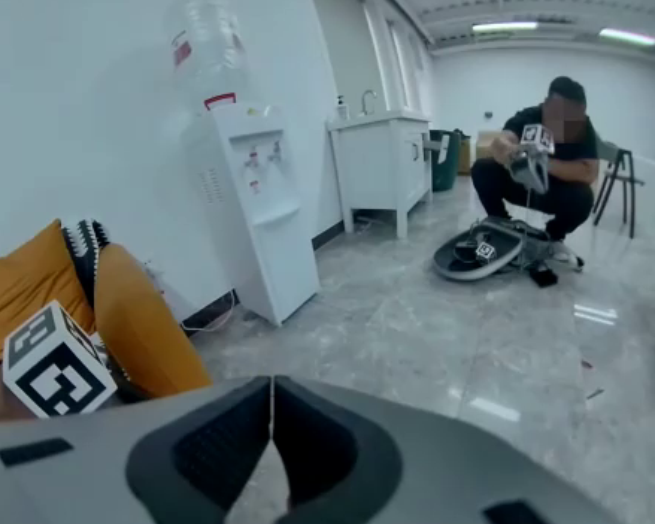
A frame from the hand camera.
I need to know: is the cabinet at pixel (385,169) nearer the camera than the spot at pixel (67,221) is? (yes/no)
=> no
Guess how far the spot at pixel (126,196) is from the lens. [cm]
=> 57.4 cm
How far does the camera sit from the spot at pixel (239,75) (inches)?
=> 22.9 in
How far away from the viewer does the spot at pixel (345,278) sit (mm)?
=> 1175 mm
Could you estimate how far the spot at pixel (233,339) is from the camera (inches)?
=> 33.4 in
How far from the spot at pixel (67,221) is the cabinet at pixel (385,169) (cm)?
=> 160.7 cm
